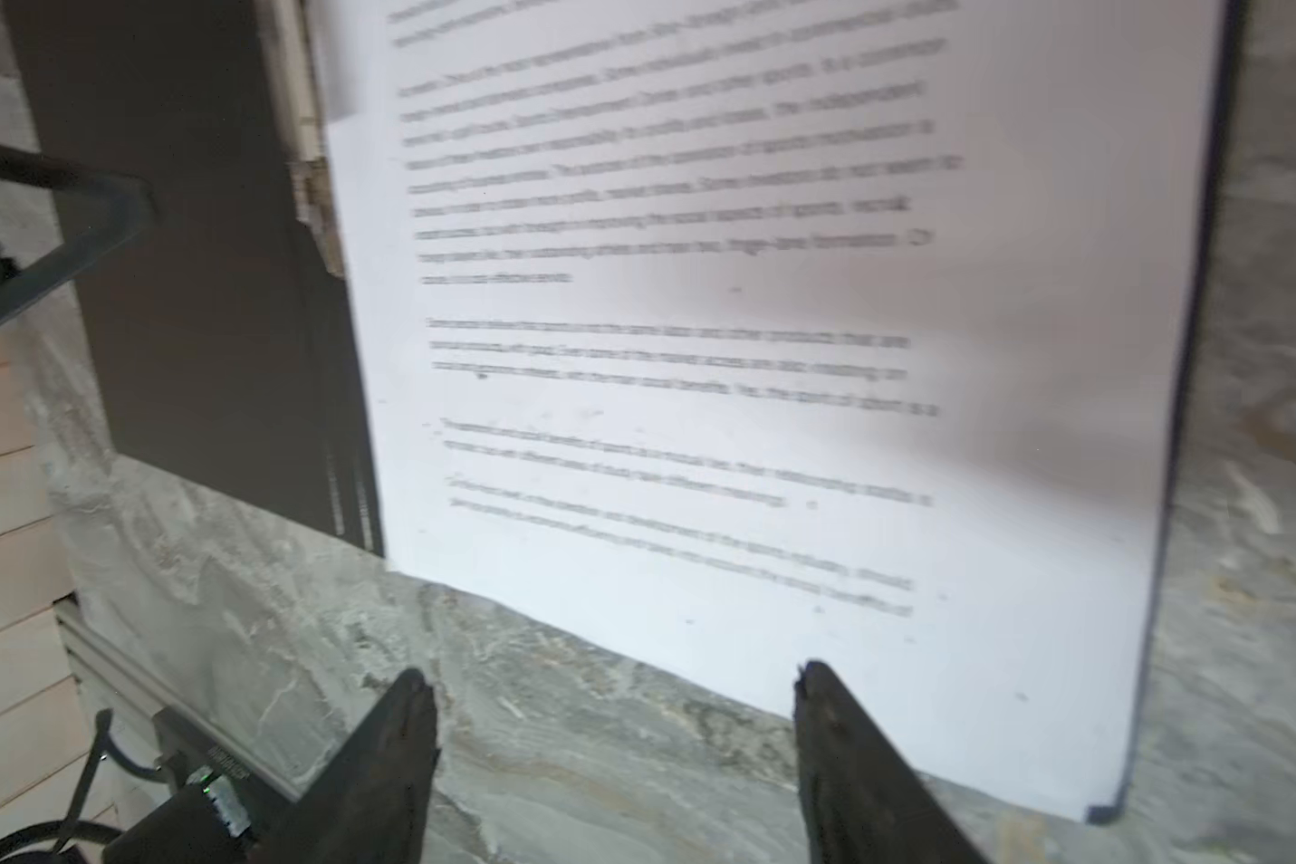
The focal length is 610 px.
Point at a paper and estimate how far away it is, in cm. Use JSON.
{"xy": [770, 100], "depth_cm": 12.7}
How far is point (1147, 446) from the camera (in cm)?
10.7
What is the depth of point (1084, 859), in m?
0.129
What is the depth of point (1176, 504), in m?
0.107
